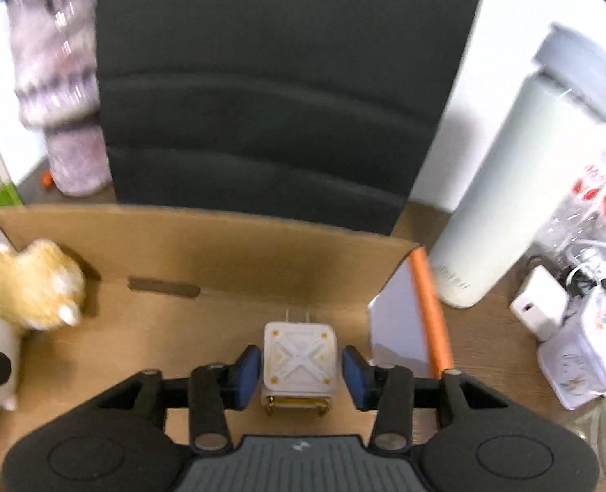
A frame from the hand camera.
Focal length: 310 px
Of point [150, 259] and point [152, 383], the more distant from the viewpoint is point [150, 259].
The distance from the camera to the pale tumbler at [518, 180] comes out to 15.2 centimetres.
The camera is separated from the white plug adapter at [300, 360] by 13.9 centimetres.
The picture puts point [282, 373] at a depth of 13.9 centimetres.
